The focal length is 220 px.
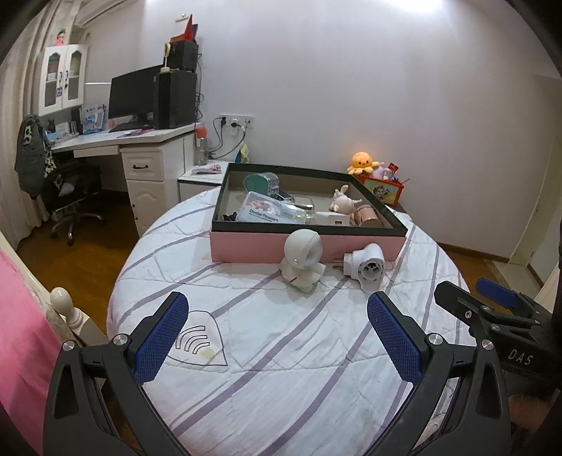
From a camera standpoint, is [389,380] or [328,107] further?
[328,107]

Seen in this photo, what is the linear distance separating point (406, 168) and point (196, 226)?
157.4 cm

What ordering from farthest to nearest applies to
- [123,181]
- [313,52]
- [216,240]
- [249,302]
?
[123,181] > [313,52] > [216,240] > [249,302]

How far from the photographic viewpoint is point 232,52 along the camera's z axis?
3.474 ft

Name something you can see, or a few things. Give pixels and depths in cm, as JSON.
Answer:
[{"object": "pink box", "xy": [246, 245], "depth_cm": 25.8}, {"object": "bed", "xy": [281, 368], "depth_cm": 16.2}, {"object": "pink cylinder", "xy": [368, 215], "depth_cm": 33.7}, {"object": "dental flosser pack", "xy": [268, 212], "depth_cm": 28.9}, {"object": "little doll", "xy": [342, 203], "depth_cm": 37.5}]

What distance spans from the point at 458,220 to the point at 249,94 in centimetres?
206.5

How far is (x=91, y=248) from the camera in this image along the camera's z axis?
45.02 inches

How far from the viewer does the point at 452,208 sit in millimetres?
1444

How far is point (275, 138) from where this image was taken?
1.378 meters

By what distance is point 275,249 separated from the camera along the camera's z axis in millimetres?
265

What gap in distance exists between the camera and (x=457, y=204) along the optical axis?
141.4 centimetres

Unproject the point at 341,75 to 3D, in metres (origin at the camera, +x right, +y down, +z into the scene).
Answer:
(0.428, -1.005, 1.087)

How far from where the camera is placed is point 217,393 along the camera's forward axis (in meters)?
0.134

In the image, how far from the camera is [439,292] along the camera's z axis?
118mm

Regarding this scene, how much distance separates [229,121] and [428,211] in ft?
5.669

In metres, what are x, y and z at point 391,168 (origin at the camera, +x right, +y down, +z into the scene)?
(0.827, -0.448, 1.344)

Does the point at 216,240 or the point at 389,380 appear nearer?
the point at 389,380

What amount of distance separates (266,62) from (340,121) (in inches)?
25.01
